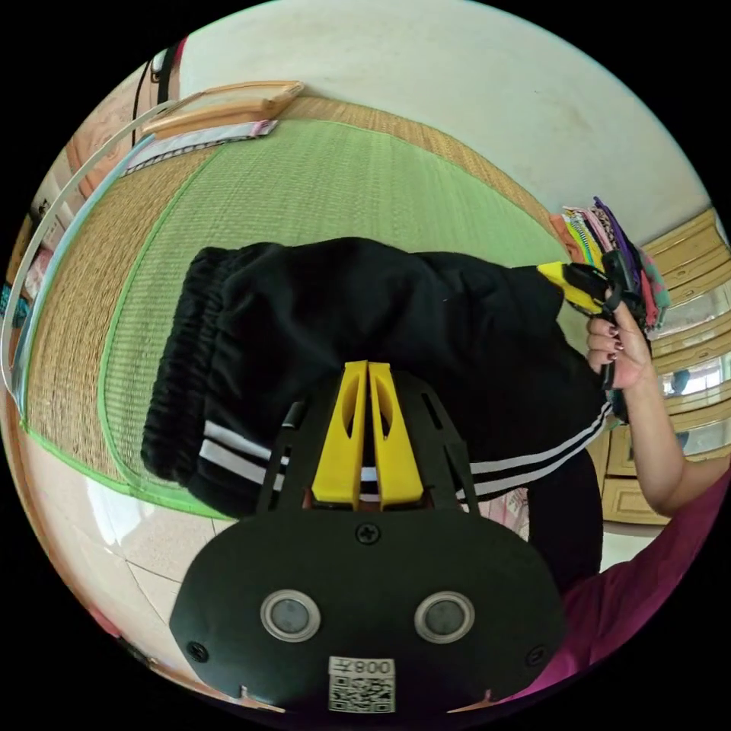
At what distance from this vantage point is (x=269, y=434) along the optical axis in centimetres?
22.6

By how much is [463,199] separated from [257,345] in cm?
78.4

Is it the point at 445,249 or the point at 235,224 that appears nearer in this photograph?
the point at 235,224

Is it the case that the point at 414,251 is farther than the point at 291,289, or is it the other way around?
the point at 414,251

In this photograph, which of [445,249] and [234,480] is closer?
[234,480]

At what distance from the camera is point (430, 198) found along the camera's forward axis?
48.7cm

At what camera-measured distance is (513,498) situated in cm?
150.6

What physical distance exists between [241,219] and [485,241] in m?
0.656

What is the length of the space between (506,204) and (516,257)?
0.415 meters

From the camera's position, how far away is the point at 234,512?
0.176 m

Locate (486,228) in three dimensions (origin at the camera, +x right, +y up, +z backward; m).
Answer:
(0.395, 0.478, -0.549)

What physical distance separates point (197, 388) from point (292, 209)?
396 millimetres

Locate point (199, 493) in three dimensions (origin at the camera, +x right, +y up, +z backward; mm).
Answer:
(-184, -131, -168)

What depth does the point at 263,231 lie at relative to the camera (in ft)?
1.093

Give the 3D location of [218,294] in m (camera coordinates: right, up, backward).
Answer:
(-0.195, 0.104, -0.231)

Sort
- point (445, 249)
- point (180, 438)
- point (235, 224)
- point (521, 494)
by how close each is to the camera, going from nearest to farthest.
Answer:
point (180, 438)
point (235, 224)
point (445, 249)
point (521, 494)

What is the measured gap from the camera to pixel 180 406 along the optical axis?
0.193 metres

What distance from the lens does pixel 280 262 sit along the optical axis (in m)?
0.243

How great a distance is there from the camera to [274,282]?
0.244 m

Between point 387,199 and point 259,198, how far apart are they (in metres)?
0.309

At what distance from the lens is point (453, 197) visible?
527 millimetres

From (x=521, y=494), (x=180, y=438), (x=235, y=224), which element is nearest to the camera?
(x=180, y=438)

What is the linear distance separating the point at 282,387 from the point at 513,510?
7.557 ft
